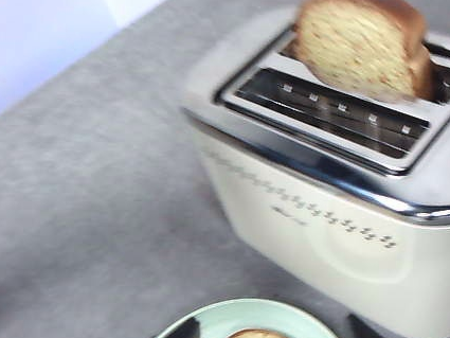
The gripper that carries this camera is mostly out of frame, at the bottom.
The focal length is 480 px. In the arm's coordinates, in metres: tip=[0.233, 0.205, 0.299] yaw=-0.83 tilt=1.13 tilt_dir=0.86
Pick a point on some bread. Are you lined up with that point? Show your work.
Bread: at (360, 35)
Going straight down, the gripper lands: below the image
Offset right in the image: about 0.049 m
Offset up in the image: about 0.252 m
Image right, in the arm's axes = (cos(yaw), sin(yaw)) = (cos(-0.83), sin(-0.83)) = (0.675, -0.738)
Image up, in the arm's axes = (-sin(yaw), cos(yaw)) = (0.738, 0.675)
Move = offset right * image right + offset up * image up = 0.049 * (0.675, -0.738) + 0.252 * (0.738, 0.675) = (0.219, 0.134) m
Target = tip + move = (0.233, 0.205) + (0.219, 0.134) = (0.452, 0.339) m
Length of the move = sqrt(0.219^2 + 0.134^2) = 0.257 m
Lined up (within 0.02 m)? 0.257 >= 0.02, so no
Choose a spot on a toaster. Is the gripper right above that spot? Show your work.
Toaster: at (389, 202)
Going straight down, the gripper lands: below the image
Offset right in the image: about 0.045 m
Offset up in the image: about 0.125 m
Image right, in the arm's axes = (cos(yaw), sin(yaw)) = (cos(-0.83), sin(-0.83)) = (0.675, -0.738)
Image up, in the arm's axes = (-sin(yaw), cos(yaw)) = (0.738, 0.675)
Move = offset right * image right + offset up * image up = 0.045 * (0.675, -0.738) + 0.125 * (0.738, 0.675) = (0.123, 0.051) m
Target = tip + move = (0.233, 0.205) + (0.123, 0.051) = (0.356, 0.256) m
Length of the move = sqrt(0.123^2 + 0.051^2) = 0.133 m
Lined up (within 0.02 m)? 0.133 >= 0.02, so no
